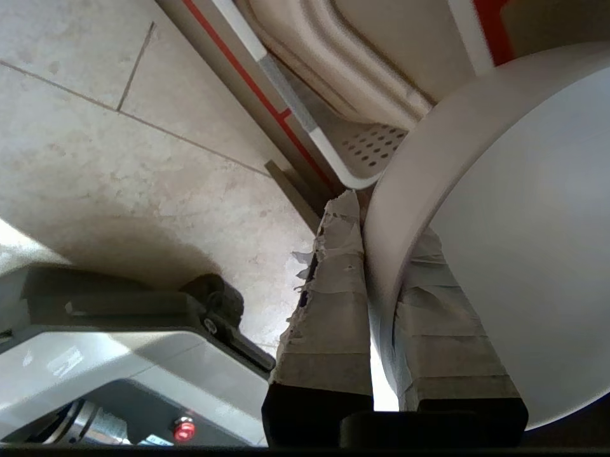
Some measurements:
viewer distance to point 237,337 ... 0.57 m.
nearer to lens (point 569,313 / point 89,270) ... Point 569,313.
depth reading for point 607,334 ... 0.14 m.
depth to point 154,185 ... 0.65 m.
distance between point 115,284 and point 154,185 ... 0.16 m.
